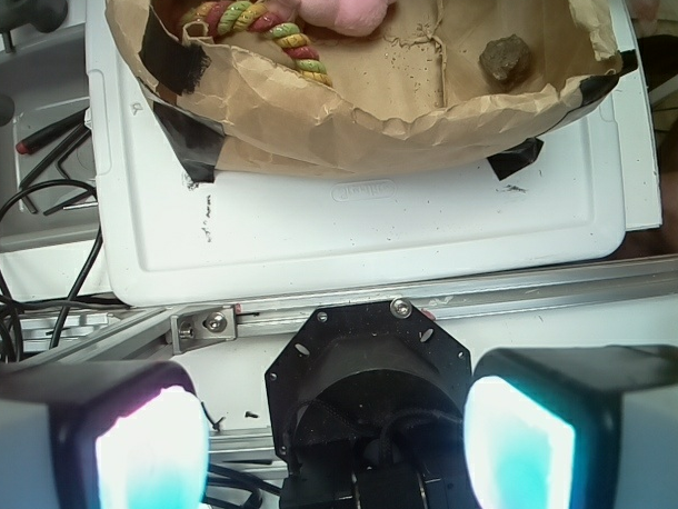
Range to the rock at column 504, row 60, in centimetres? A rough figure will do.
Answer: 27
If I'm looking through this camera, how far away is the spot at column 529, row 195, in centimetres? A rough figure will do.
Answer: 29
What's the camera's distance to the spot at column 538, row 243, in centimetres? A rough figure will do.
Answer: 29
